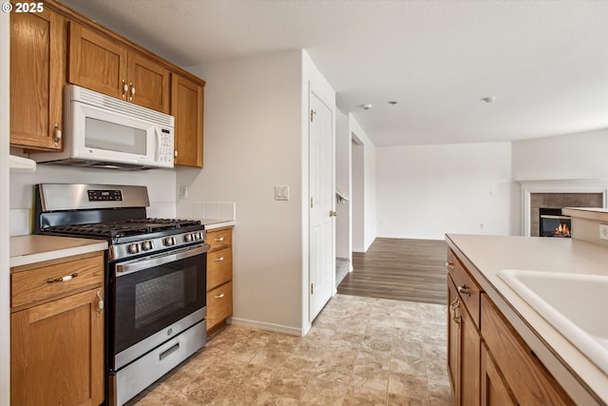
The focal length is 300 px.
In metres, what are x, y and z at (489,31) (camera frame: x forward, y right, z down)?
(2.16, 1.33, -1.22)

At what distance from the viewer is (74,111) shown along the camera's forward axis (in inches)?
65.5

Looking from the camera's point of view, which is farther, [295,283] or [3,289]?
[295,283]

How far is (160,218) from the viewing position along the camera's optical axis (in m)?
2.61

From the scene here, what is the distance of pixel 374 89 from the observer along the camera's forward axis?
3.40 meters

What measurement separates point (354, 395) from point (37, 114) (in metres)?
2.25

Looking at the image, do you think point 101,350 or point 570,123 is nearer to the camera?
point 101,350

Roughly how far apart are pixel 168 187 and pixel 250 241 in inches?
36.8

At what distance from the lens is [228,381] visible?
179 centimetres

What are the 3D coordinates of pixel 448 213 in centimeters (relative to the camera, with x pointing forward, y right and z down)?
(726, 349, 25)

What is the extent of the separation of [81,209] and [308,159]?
1.63 m

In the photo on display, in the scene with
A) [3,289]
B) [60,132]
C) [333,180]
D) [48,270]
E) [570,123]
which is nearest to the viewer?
[3,289]

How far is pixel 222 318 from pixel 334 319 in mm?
971

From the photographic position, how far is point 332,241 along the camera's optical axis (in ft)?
10.8

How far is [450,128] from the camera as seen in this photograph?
18.0ft

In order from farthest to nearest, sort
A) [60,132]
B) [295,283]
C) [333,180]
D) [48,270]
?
[333,180] → [295,283] → [60,132] → [48,270]

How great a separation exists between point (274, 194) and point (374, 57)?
57.4 inches

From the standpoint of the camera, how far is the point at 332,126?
319 cm

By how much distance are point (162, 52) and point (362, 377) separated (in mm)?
2823

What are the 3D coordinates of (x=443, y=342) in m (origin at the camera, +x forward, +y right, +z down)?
(2.26, 1.05, 1.05)

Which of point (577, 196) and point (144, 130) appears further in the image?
point (577, 196)

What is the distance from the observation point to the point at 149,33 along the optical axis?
2.17m

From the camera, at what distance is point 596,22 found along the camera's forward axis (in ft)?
6.70
